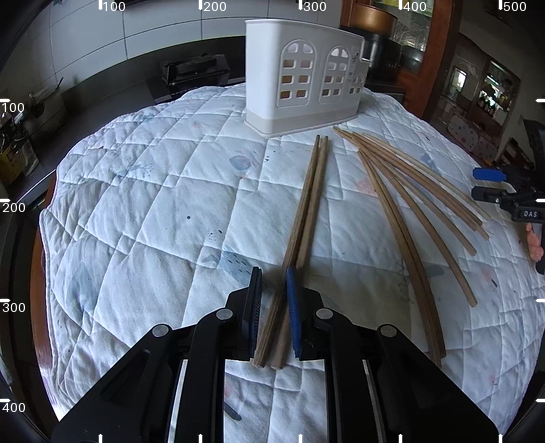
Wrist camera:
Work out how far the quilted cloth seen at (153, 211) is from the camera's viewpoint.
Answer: 16.3 cm
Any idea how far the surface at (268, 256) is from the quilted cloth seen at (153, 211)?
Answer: 10.9 cm
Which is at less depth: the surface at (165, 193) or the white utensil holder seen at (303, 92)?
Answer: the surface at (165, 193)
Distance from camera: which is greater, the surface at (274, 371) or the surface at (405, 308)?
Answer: the surface at (405, 308)
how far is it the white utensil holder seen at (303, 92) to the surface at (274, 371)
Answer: 26.8 cm
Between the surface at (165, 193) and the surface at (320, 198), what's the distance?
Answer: 14.2 cm
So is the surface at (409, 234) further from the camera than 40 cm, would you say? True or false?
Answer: false
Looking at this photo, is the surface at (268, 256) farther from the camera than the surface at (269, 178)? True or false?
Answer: false
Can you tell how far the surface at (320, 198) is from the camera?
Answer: 18.2 cm
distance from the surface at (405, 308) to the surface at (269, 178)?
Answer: 16.0 cm
